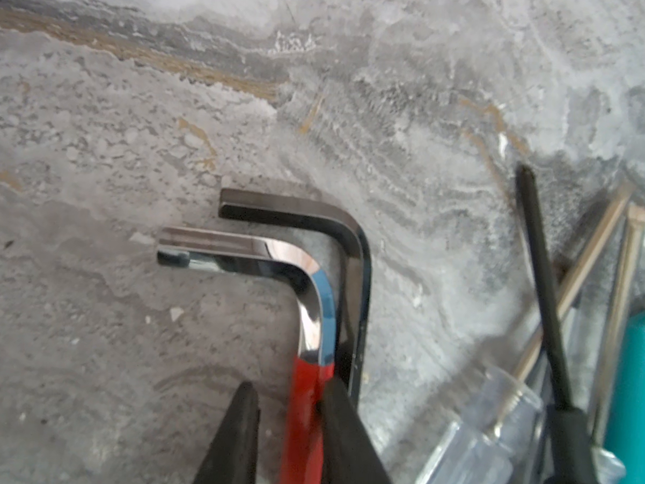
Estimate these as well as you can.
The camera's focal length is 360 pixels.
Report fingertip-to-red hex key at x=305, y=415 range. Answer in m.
0.009 m
